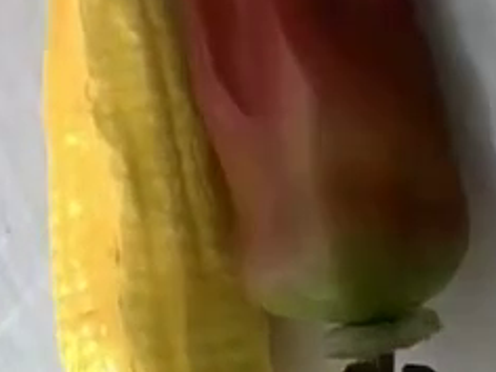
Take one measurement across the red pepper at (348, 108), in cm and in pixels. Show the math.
True span ≈ 4.0 cm
Edge pixels: (212, 139), (438, 88)
Span in the image = sqrt((438 - 212)^2 + (139 - 88)^2) = 232 px
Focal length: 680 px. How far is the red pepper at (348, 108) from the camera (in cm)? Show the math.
Distance = focal length * true span / span in the image = 680 * 4.0 / 232 = 11.7 cm
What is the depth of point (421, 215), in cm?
10.8
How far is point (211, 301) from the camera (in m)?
0.126
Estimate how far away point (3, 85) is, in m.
0.179
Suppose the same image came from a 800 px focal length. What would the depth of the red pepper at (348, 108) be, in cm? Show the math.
Distance = focal length * true span / span in the image = 800 * 4.0 / 232 = 13.8 cm
